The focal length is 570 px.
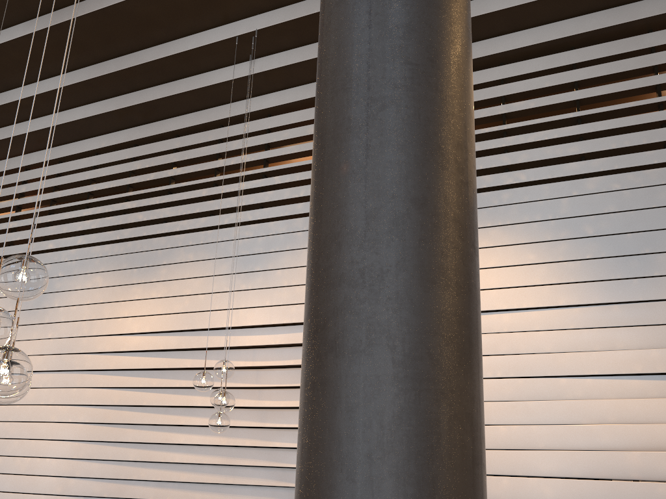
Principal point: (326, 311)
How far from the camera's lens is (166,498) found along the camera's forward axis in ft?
18.6

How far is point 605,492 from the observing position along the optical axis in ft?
11.3

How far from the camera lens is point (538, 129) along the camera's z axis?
4937 mm

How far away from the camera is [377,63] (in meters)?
1.20

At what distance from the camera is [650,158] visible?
440 centimetres

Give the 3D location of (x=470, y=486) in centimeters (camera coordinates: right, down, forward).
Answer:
(26, 31, 102)

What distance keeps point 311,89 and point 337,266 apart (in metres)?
5.16

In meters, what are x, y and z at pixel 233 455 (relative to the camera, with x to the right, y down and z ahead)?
(-0.90, 1.40, 5.59)

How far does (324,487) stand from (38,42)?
6.56m

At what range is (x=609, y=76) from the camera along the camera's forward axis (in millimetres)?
4782

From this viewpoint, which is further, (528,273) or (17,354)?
(528,273)

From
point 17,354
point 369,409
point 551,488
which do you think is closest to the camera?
point 369,409

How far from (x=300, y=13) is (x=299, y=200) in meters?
1.68

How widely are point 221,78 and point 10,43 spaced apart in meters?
2.26

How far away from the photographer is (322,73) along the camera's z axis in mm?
1313

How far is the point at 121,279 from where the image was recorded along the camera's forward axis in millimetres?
6123

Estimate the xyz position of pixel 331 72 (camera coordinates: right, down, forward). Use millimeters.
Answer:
(11, -532, 1275)

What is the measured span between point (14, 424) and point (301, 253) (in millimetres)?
3654

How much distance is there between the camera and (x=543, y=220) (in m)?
4.60

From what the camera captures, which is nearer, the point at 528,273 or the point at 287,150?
the point at 528,273

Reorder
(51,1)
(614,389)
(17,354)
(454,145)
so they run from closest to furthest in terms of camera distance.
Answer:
(454,145), (17,354), (614,389), (51,1)

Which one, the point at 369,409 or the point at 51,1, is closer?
the point at 369,409

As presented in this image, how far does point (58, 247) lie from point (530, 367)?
5.31 m
